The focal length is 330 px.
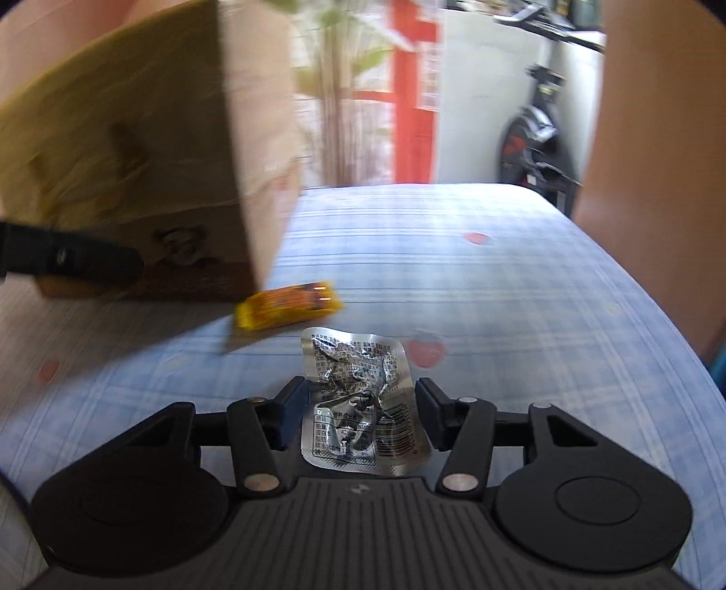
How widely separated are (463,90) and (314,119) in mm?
1109

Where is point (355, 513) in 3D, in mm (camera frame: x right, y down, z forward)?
(0, 35, 48)

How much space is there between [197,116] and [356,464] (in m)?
0.190

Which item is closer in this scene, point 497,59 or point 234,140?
point 234,140

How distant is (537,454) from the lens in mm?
60

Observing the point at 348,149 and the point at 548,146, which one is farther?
the point at 548,146

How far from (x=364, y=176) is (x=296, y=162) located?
320mm

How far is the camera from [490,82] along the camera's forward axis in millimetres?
1226

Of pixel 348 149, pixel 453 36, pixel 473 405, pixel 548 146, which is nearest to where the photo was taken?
pixel 473 405

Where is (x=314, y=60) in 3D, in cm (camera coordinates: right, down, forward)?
(-7.7, -42.5, 48.2)

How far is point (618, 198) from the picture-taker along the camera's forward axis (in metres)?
0.305

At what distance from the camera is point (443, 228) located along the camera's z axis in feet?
1.063

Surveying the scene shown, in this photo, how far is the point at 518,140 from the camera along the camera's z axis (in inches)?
44.36

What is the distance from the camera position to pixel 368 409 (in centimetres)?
13.2

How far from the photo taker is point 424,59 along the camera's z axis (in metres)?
0.520

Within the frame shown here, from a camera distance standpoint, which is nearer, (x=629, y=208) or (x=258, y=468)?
(x=258, y=468)

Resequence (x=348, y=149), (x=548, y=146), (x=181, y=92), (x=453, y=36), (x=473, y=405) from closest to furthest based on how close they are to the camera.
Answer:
(x=473, y=405), (x=181, y=92), (x=348, y=149), (x=548, y=146), (x=453, y=36)

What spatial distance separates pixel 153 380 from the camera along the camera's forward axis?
0.182 m

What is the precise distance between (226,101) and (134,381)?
0.588ft

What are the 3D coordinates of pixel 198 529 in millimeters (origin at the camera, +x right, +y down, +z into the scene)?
(-26, 37, 41)

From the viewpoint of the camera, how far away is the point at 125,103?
140 mm

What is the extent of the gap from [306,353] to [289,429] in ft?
0.187

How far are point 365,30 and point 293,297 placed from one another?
0.539 meters
